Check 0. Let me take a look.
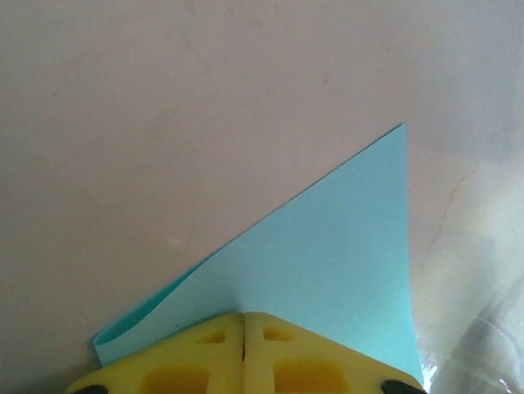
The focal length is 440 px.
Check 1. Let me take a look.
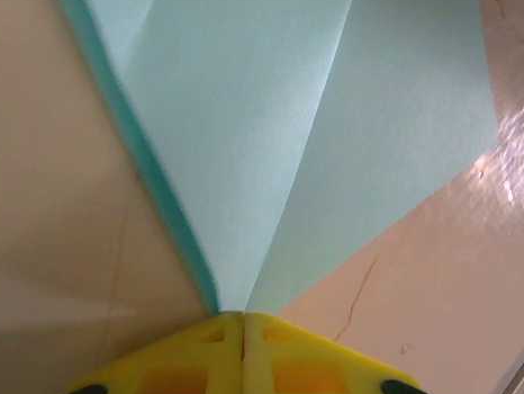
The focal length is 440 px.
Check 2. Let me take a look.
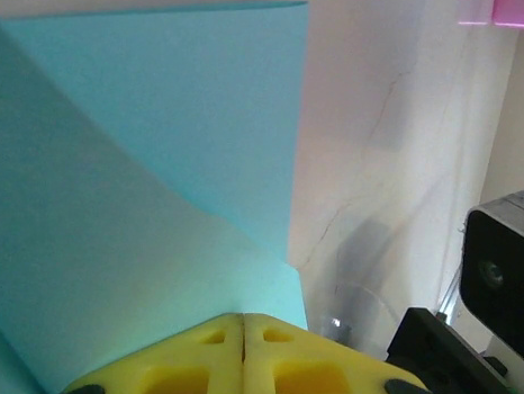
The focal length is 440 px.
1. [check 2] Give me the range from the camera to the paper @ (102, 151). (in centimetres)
6.0 cm
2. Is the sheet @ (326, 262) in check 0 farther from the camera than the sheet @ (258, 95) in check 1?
Yes
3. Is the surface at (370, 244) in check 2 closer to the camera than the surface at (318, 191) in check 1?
No
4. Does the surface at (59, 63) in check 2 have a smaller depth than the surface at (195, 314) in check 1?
Yes
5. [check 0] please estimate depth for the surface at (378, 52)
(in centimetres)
10.7 cm
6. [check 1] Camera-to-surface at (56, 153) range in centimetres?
6.9 cm
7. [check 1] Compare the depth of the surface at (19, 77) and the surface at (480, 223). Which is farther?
The surface at (480, 223)
